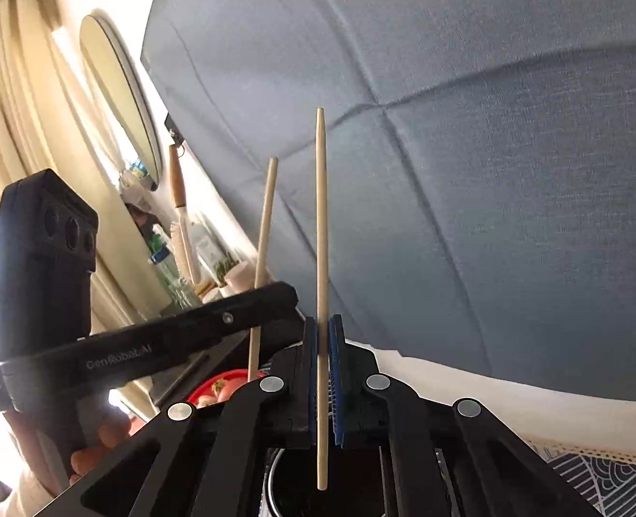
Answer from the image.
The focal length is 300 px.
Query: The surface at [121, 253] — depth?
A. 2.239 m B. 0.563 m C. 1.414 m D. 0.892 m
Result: D. 0.892 m
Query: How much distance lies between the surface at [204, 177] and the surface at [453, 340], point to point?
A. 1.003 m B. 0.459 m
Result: B. 0.459 m
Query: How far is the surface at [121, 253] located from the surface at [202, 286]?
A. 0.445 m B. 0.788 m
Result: A. 0.445 m
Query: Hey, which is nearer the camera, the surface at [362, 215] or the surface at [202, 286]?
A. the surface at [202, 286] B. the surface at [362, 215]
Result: B. the surface at [362, 215]
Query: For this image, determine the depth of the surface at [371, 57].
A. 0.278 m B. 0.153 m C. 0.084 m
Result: B. 0.153 m
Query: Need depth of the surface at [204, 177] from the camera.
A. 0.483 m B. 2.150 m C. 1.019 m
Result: A. 0.483 m
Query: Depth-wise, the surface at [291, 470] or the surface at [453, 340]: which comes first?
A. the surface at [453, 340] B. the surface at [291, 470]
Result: B. the surface at [291, 470]
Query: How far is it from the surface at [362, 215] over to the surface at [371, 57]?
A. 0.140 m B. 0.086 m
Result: A. 0.140 m
